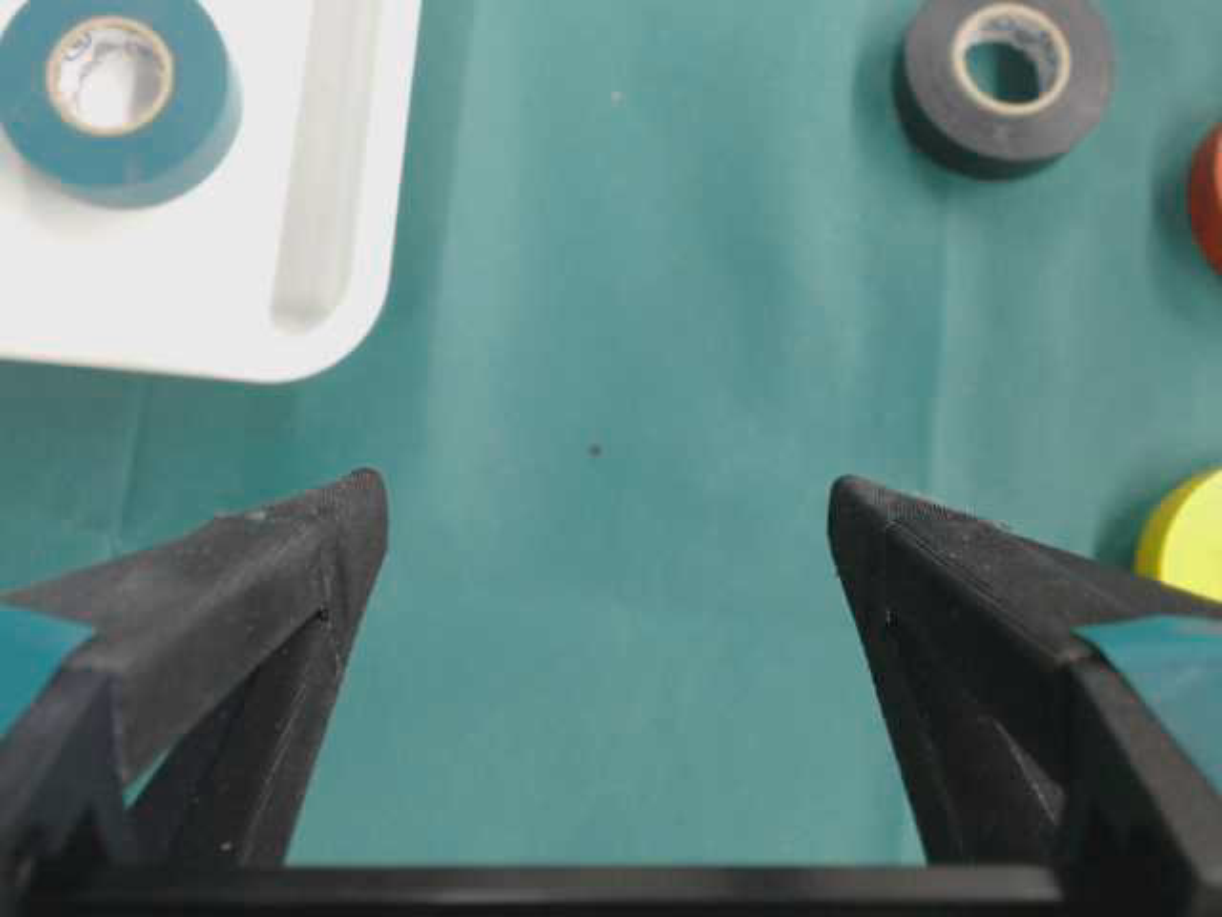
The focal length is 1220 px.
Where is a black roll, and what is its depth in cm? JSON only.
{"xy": [982, 134], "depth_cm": 37.8}
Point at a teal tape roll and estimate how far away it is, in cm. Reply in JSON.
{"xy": [121, 96], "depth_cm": 38.2}
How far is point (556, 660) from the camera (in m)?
0.367
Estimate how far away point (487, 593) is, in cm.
36.9
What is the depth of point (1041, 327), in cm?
38.7
